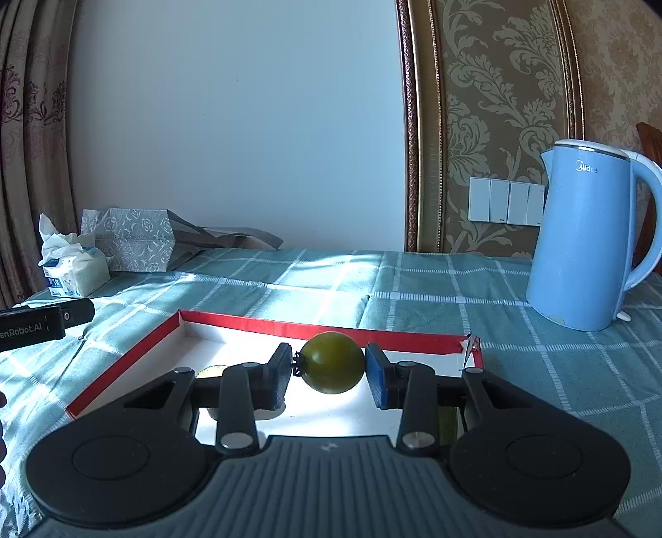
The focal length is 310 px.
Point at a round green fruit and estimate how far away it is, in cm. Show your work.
Location: (331, 362)
Edge pixels: (305, 343), (357, 383)
Span in pixels = √((357 − 305)² + (383 − 343)²) = 66 px
Actual span ≈ 2.9 cm
Depth = focal length × actual span ÷ span in pixels = 310 × 2.9 ÷ 66 = 13.6 cm
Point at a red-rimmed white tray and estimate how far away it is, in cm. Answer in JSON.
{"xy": [290, 329], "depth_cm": 29.5}
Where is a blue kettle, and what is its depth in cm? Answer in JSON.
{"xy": [587, 240], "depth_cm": 27.0}
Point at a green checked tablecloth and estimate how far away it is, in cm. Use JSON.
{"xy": [413, 286], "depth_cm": 43.4}
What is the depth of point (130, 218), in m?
0.507
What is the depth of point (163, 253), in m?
0.512
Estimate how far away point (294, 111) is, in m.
0.640
